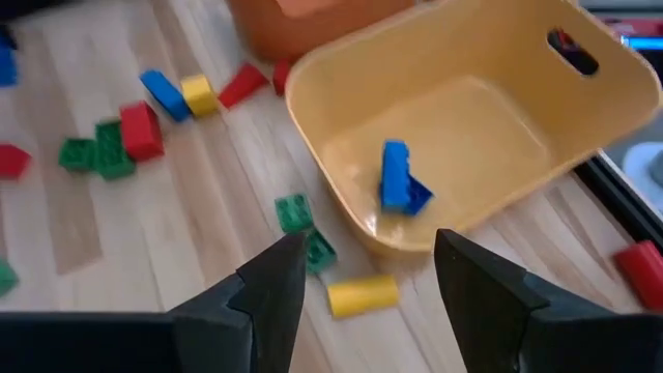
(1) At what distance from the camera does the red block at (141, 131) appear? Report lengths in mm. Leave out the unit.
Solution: 365
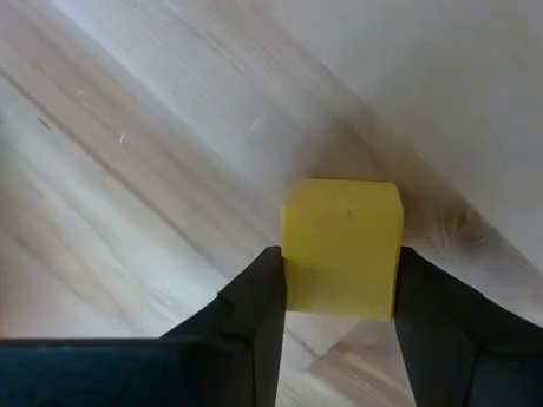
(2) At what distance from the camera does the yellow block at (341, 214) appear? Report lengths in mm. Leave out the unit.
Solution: 92
